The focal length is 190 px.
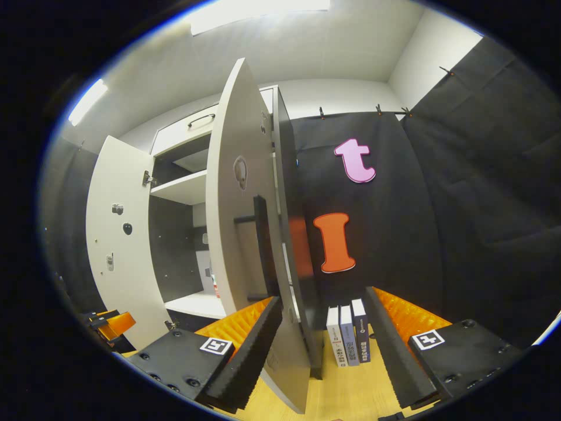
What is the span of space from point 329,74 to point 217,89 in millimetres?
1364

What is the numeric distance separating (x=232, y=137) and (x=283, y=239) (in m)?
0.27

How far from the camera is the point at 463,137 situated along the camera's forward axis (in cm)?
46.4

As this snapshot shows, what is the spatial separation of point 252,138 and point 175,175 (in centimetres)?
56.2

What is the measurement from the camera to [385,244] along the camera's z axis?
0.75 m

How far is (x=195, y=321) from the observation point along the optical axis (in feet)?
1.96

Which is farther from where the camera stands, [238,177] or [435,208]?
[435,208]

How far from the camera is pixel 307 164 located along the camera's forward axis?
3.035 ft

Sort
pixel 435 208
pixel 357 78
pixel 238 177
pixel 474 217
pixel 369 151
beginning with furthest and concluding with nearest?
pixel 357 78 > pixel 369 151 > pixel 435 208 > pixel 474 217 > pixel 238 177

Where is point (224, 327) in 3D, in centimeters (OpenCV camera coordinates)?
(-4.0, 8.2, 9.2)

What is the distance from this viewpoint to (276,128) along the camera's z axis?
1.555 ft

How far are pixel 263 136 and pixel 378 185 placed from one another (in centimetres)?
67.1

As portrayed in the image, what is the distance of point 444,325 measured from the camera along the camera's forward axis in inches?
2.02

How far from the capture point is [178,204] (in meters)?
0.72

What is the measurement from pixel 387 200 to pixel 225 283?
0.85 metres

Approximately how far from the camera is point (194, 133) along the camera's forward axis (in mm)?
540

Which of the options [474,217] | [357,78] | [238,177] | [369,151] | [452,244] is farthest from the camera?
[357,78]

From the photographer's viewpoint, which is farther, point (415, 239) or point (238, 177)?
point (415, 239)

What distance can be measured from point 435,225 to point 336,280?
0.59m

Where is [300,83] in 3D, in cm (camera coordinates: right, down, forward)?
(13.5, -170.8, 173.0)

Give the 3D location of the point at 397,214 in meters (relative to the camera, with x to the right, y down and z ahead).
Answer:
(0.551, 0.022, 0.759)

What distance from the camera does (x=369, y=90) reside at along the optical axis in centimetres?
151.4

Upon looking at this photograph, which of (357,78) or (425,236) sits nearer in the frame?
(425,236)
